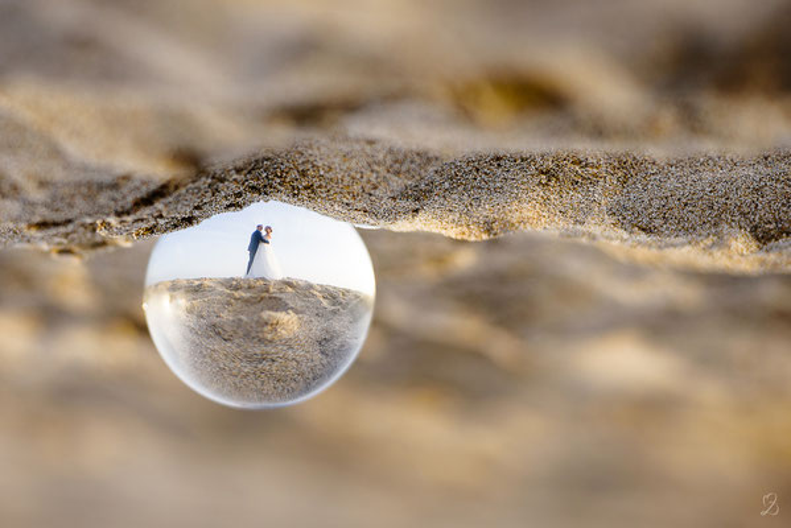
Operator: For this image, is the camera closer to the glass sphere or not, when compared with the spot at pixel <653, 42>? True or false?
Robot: False.
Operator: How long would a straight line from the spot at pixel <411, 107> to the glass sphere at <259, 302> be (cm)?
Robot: Around 8.4 centimeters.
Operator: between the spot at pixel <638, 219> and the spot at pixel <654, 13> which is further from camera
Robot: The spot at pixel <638, 219>.
